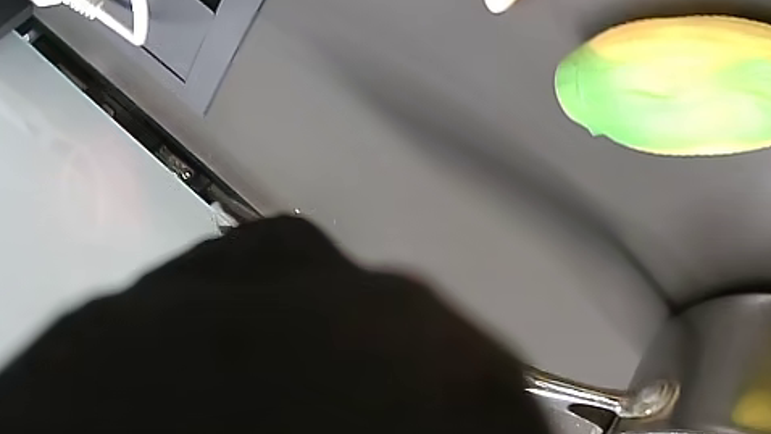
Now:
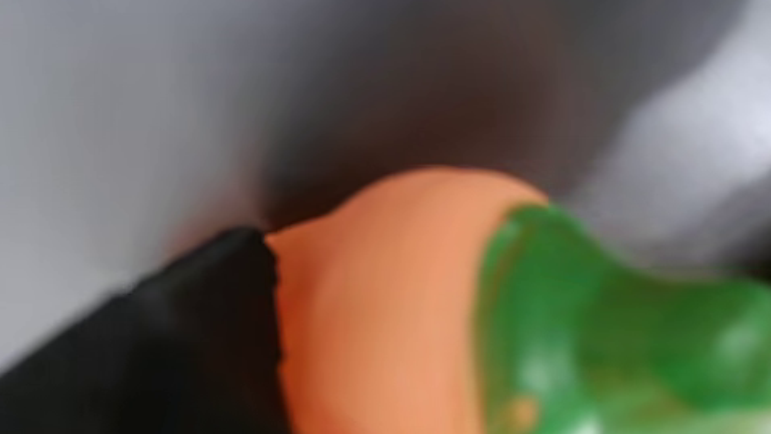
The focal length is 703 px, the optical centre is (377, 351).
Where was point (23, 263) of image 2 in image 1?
out of view
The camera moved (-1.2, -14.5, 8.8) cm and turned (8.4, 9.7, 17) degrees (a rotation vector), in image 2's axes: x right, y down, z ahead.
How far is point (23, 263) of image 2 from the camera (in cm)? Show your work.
In image 1: out of view, so can't triangulate
Depth ~ 15.4 cm
